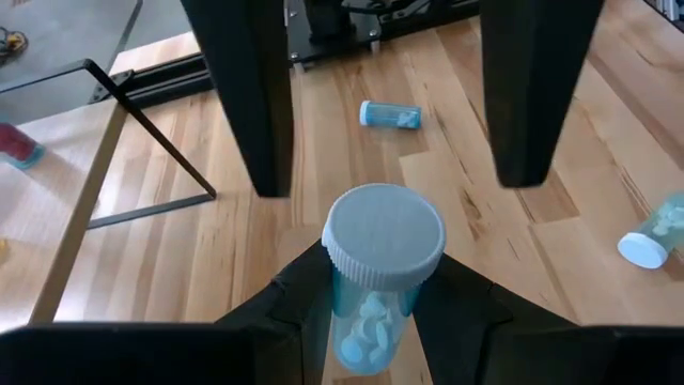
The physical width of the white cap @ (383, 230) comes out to 2.7 centimeters.
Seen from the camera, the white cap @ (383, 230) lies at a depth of 8.0 centimeters.
